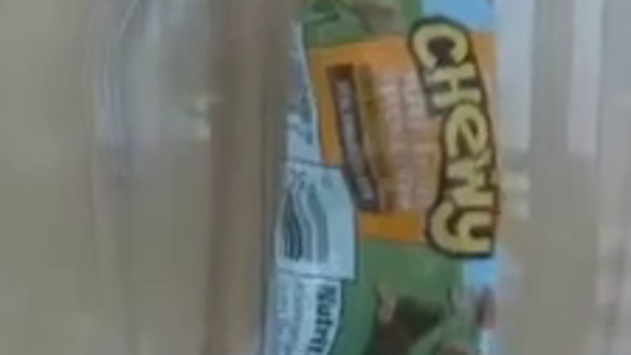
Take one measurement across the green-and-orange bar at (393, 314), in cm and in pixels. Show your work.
Actual size ≈ 3.6 cm
Edges: (267, 304), (489, 323)
Size in pixels = √((489 - 267)² + (323 - 304)²) = 223 px
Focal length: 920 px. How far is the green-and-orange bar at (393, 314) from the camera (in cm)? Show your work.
Depth = focal length × actual size / size in pixels = 920 × 3.6 / 223 = 14.9 cm
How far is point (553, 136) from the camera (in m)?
0.160
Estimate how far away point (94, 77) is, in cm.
15.8
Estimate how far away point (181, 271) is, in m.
0.163
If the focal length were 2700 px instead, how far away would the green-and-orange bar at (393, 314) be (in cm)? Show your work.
Depth = focal length × actual size / size in pixels = 2700 × 3.6 / 223 = 43.6 cm
